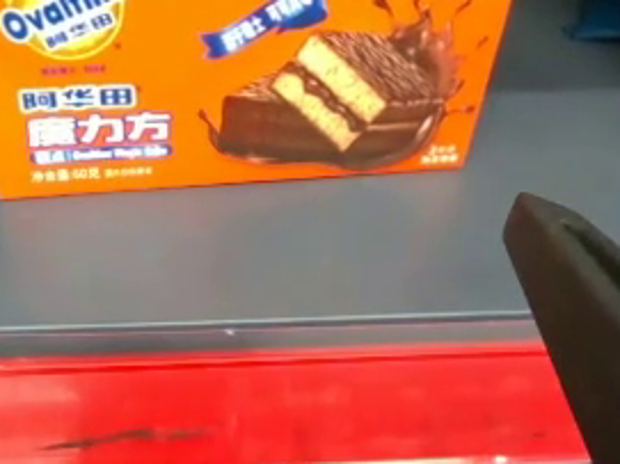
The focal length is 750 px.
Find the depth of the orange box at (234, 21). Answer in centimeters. approx. 23.9 centimeters
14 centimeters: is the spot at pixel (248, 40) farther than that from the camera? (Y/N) Y
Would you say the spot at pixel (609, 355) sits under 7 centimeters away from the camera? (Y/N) N
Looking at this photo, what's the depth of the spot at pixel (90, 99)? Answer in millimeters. approx. 243 millimeters
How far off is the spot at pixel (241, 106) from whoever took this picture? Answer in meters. approx. 0.258 meters
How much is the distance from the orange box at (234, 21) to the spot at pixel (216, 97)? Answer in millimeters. approx. 27 millimeters
